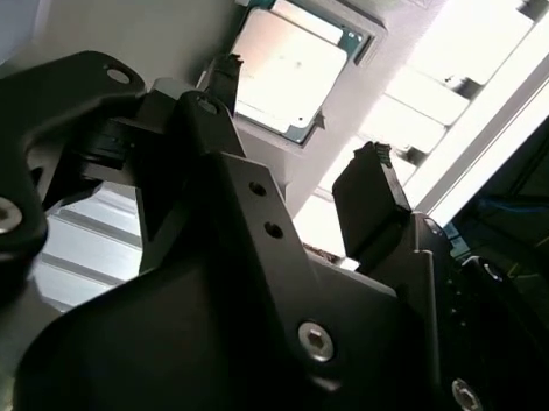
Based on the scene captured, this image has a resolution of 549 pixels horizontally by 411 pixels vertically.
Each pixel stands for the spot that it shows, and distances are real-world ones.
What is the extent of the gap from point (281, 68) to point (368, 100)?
0.047m

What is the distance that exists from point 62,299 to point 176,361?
0.268 meters

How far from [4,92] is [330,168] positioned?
0.171 metres

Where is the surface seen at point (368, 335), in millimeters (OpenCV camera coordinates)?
(17, 24, 84)

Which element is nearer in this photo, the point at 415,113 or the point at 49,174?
the point at 49,174

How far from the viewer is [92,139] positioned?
0.102 m

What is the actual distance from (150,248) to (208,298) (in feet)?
0.117

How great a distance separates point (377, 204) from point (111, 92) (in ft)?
0.270

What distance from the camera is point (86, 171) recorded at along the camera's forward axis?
105mm

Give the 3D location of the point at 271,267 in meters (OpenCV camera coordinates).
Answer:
(-0.001, 0.010, 0.077)

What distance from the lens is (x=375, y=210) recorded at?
14.1 cm

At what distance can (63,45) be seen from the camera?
0.636 ft

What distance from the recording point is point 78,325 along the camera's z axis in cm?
6.1

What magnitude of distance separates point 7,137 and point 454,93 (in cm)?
19.2

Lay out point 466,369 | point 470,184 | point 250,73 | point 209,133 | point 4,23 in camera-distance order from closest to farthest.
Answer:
1. point 466,369
2. point 209,133
3. point 4,23
4. point 250,73
5. point 470,184

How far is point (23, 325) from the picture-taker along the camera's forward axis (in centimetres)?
6.5

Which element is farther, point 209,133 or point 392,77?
point 392,77

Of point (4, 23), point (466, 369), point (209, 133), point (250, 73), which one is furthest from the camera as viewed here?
point (250, 73)

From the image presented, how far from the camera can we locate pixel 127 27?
0.622 ft

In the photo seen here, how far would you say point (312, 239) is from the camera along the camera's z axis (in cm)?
26.6

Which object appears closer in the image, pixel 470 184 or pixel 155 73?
pixel 155 73

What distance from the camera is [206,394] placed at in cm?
6.2

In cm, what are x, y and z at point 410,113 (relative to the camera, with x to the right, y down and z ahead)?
(6.4, -4.3, 22.0)
